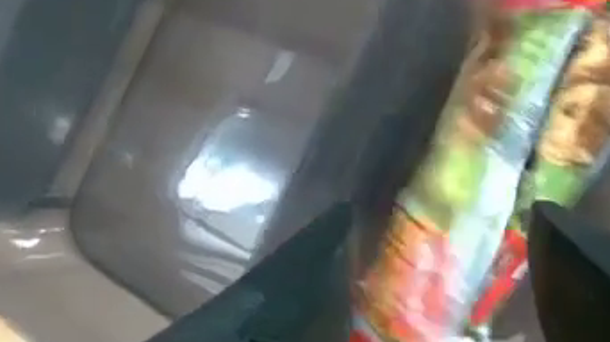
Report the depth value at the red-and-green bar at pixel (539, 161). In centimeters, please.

15.9

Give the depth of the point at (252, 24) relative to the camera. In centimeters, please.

24.0

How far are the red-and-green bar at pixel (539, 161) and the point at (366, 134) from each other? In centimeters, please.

5.1

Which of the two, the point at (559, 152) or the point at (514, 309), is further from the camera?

point at (514, 309)

